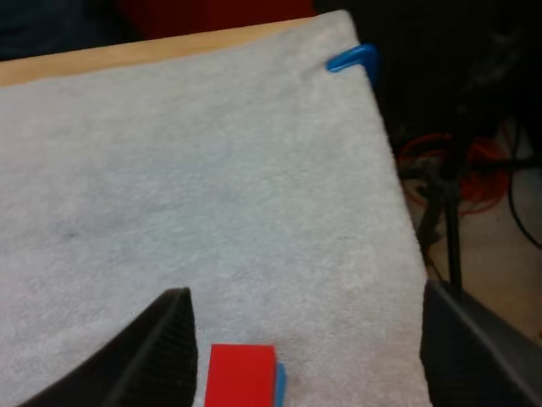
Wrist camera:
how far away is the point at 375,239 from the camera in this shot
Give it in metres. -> Roughly 0.444 metres
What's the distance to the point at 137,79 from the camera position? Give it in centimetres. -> Roughly 55.2 centimetres
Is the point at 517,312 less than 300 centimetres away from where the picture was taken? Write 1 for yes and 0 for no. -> 1
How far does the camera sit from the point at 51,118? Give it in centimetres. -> Roughly 53.2 centimetres
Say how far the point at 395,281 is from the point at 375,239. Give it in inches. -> Roughly 1.6 inches
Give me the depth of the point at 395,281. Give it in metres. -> Roughly 0.423 metres
